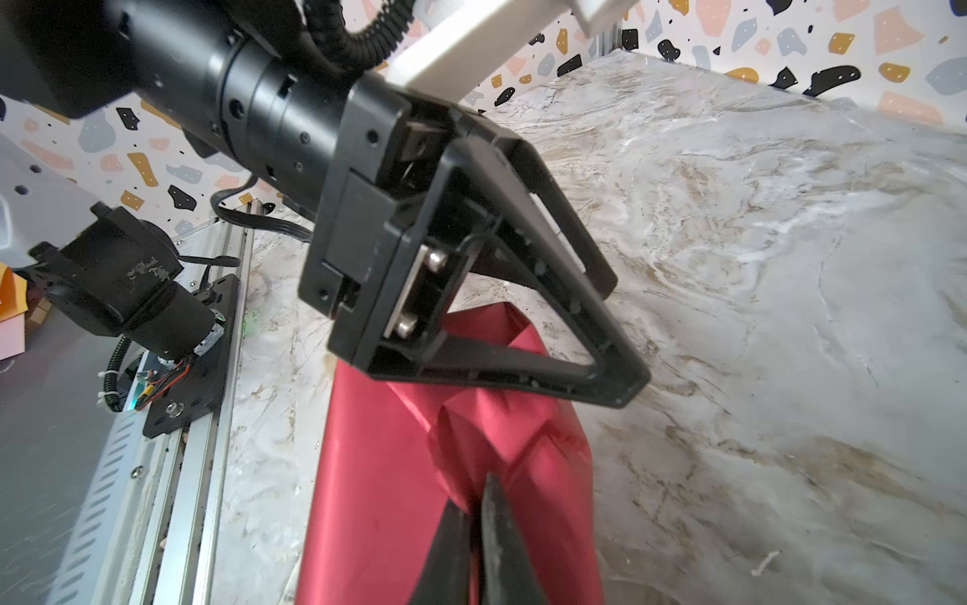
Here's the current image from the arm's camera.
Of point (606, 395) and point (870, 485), point (870, 485) is lower.
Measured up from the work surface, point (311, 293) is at 0.177 meters.
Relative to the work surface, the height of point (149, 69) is 0.228 meters.
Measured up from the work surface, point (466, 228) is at 0.190 meters.
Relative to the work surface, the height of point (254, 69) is 0.220 meters.
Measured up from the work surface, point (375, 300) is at 0.180 meters.
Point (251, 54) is 0.223 meters above the work surface.
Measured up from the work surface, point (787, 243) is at 0.000 meters.
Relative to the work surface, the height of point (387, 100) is 0.213 meters.
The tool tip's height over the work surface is 0.137 meters.
